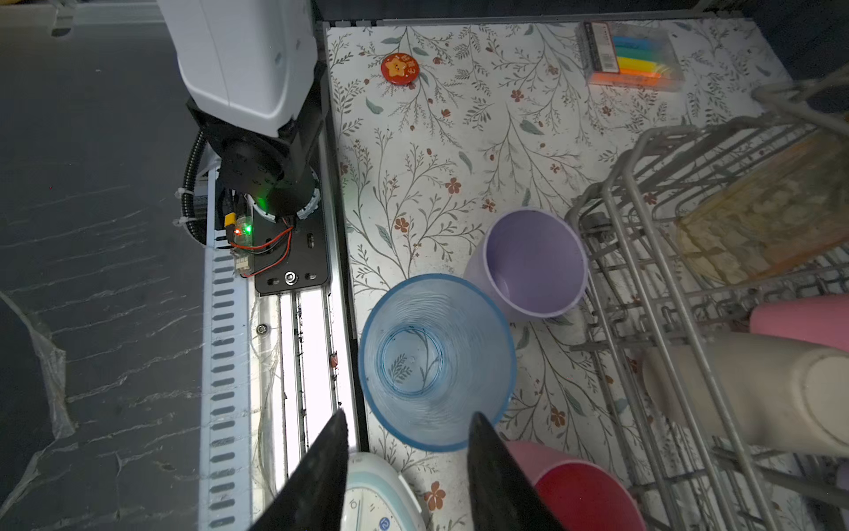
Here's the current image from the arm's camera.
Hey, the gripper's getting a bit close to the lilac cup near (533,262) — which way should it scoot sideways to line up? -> right
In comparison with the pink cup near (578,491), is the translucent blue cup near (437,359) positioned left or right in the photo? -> left
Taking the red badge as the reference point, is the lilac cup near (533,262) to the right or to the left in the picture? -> right
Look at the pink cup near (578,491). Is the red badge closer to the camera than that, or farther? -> farther
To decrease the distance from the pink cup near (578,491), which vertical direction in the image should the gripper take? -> down
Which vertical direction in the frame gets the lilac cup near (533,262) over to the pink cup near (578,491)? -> down
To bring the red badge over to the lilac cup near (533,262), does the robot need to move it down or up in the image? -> down
